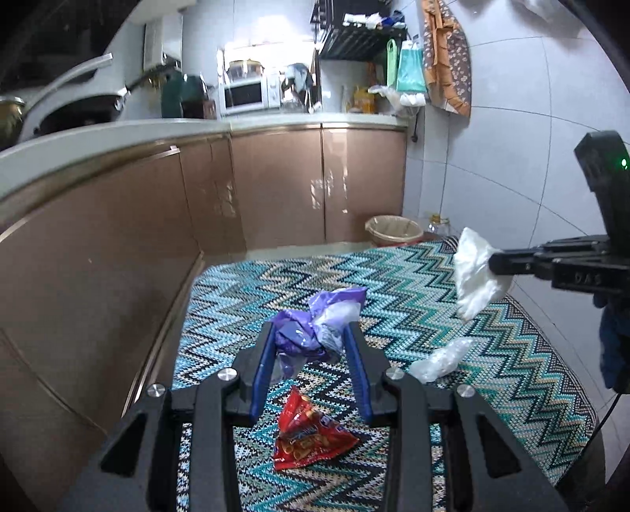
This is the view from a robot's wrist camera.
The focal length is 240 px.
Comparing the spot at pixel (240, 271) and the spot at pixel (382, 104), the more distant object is the spot at pixel (382, 104).
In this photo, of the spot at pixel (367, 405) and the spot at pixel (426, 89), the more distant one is the spot at pixel (426, 89).
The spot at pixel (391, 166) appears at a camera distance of 116.8 centimetres.
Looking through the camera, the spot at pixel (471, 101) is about 66.9 centimetres away.
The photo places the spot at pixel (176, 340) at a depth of 42.9 centimetres.
